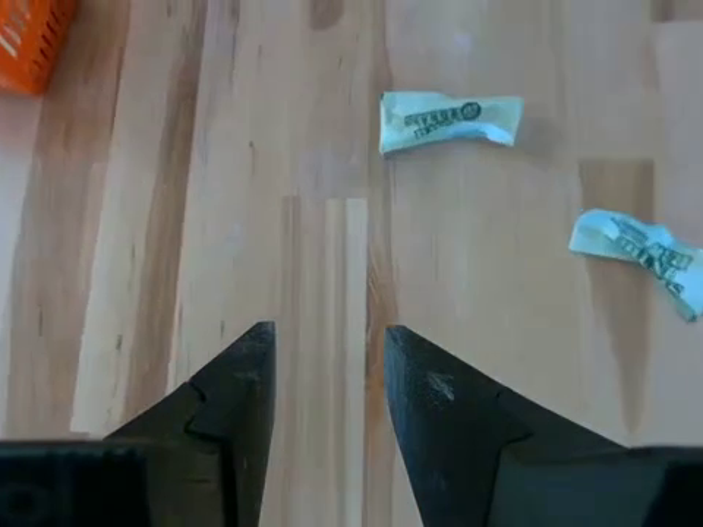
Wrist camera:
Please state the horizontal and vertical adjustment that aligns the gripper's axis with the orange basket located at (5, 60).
14.7 cm left and 7.2 cm up

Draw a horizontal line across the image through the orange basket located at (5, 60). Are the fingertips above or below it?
Below

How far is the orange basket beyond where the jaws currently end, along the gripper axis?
Approximately 14.4 cm

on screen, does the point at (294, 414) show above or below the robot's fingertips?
Below

